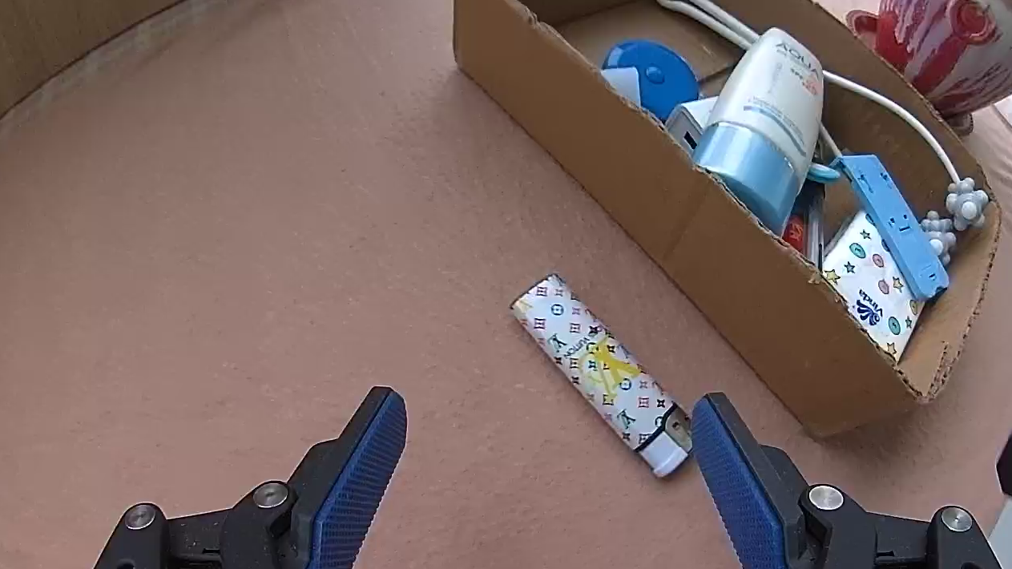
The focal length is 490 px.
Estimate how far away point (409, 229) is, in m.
0.185
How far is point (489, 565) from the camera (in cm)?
13.4
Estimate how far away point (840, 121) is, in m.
0.232
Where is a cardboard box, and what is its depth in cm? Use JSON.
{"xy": [587, 102], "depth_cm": 16.4}
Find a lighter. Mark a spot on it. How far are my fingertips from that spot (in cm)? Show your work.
Where the fingertips would meet: pixel (545, 388), depth ~ 13.1 cm
Lighter: pixel (599, 376), depth ~ 15.6 cm
Ahead = object depth - fingertip depth = 15.6 - 13.1 = 2.5 cm
Right of the fingertips ~ 1.8 cm
Down from the fingertips ~ 0.3 cm
Total distance = sqrt(ahead**2 + right**2 + down**2) = sqrt(2.5**2 + 1.8**2 + 0.3**2) = 3.1 cm
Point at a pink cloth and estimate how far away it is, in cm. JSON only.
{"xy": [187, 238], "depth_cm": 16.8}
